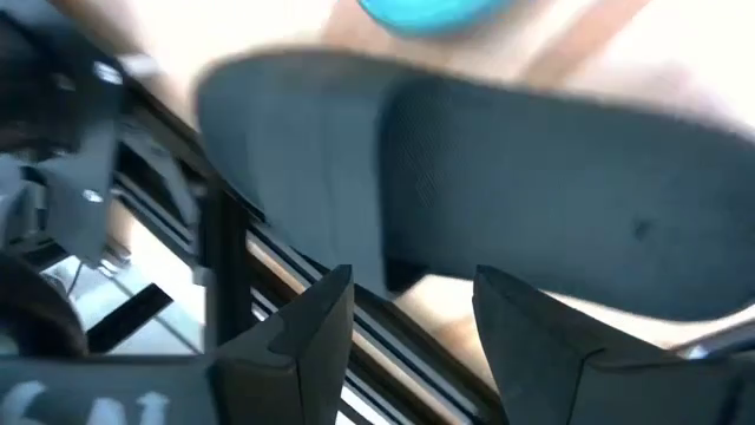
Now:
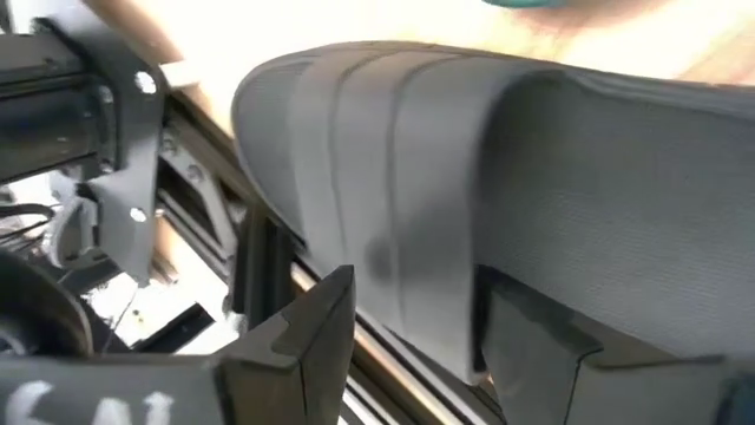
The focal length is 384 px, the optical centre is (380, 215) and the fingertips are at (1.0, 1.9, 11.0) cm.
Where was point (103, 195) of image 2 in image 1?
[52, 179]
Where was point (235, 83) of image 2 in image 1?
[190, 74]
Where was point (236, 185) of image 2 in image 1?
[194, 163]
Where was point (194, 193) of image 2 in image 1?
[151, 173]
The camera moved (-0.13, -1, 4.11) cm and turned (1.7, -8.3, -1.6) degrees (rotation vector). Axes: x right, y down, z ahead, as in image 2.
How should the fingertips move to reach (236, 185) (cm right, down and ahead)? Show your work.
In image 1: (194, 163)
Lens distortion: small
With the camera's turn undone = (194, 163) rotated by (-1.7, 8.3, 1.6) degrees = (260, 173)
Shift in x = 260 - 236 = 24 px
Pixels from centre = 260 - 380 = -120 px
Depth = (focal length * move right - pixels from centre * move ahead) / shift = (384 * (-0.13) - (-120) * 4.11) / 24 = (-49.92 - (-493.2)) / 24 = 443.28 / 24 = 18.5 cm
Right of the camera = (x - centre x) * depth / focal length = (236 - 380) * 18.5 / 384 = -6.9 cm
Down from the camera = (y - centre y) * depth / focal length = (185 - 215) * 18.5 / 384 = -1.4 cm
Offset = (right, down, depth) - fingertips = (-6.9, -1.4, 18.5) - (1.0, 1.9, 11.0) = (-7.9, -3.3, 7.5) cm
Is that point where the fingertips would close? no
